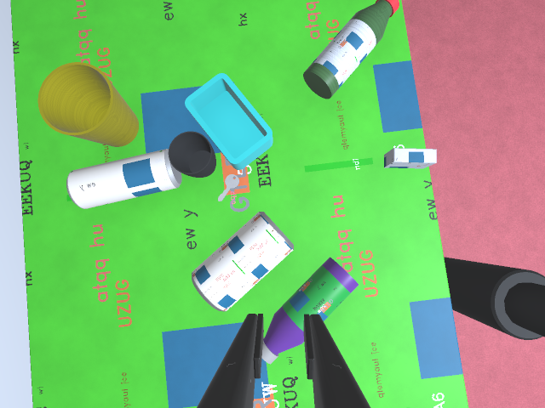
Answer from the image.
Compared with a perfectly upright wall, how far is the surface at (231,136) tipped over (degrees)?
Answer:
90
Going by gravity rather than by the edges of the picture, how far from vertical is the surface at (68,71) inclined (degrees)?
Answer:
8
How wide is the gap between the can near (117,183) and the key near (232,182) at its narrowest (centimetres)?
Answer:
5.4
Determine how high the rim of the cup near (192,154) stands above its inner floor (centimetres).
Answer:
6.3
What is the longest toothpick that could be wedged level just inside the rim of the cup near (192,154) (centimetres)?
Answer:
5.0
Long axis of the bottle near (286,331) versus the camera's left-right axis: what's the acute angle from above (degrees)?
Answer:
45
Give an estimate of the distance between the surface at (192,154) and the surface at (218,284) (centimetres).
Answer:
18.7
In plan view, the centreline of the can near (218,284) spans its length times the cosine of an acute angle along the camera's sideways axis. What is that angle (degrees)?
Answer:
42
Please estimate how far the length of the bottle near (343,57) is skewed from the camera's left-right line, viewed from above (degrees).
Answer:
50
